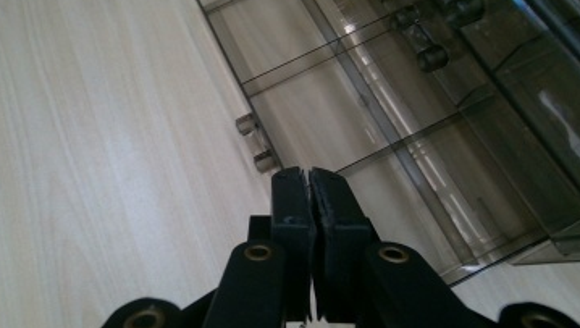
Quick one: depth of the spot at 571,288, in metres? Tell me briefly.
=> The z-distance from the camera to the spot at 571,288 is 0.192 metres.
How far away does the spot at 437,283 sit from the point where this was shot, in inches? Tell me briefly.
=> The camera is separated from the spot at 437,283 by 2.4 inches.
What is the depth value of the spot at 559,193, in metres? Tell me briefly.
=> From where the picture was taken, the spot at 559,193 is about 0.145 metres away.
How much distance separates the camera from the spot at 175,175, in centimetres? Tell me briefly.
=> In this image, the depth of the spot at 175,175 is roughly 21.0 centimetres.
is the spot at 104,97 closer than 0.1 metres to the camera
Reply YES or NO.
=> NO
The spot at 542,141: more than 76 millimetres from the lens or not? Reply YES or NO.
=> YES
